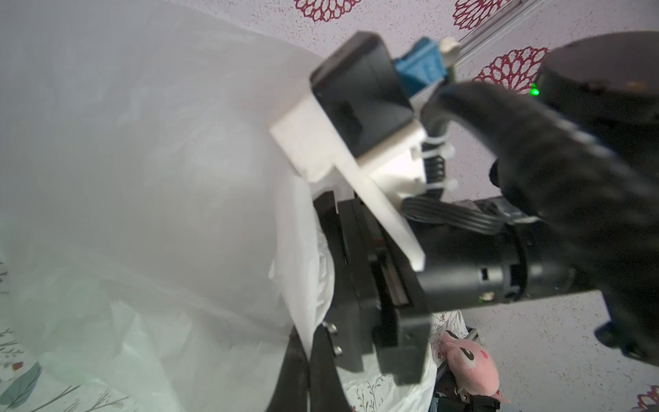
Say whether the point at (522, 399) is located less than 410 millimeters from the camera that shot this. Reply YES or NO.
NO.

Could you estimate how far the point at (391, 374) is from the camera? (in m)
0.104

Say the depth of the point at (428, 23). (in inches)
22.4

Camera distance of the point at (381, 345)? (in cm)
9.6

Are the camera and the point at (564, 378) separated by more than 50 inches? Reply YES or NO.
NO.

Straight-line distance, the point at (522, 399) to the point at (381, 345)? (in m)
0.872

